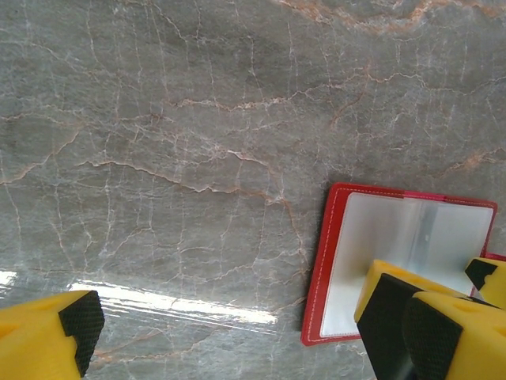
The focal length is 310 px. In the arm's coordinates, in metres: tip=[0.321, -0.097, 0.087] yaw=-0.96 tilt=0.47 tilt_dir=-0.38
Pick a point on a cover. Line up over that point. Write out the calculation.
Cover: pixel (318, 261)
Going straight down, the gripper lands at: (197, 230)
Error right in the picture ≈ 0.071 m
Error up in the picture ≈ -0.028 m
Picture right, in the arm's axes = (cos(yaw), sin(yaw)) = (cos(-0.96), sin(-0.96)) = (0.574, -0.819)
Picture up, in the arm's axes = (-sin(yaw), cos(yaw)) = (0.819, 0.574)
Move = error right × picture right + error up × picture up = 0.071 × (0.574, -0.819) + (-0.028) × (0.819, 0.574) = (0.018, -0.074) m
New position = tip + move = (0.321, -0.097) + (0.018, -0.074) = (0.339, -0.171) m
Distance to move = √(0.018² + (-0.074)²) = 0.076 m
Lined up before the move (within 0.02 m)? 0.076 ≥ 0.02, so no
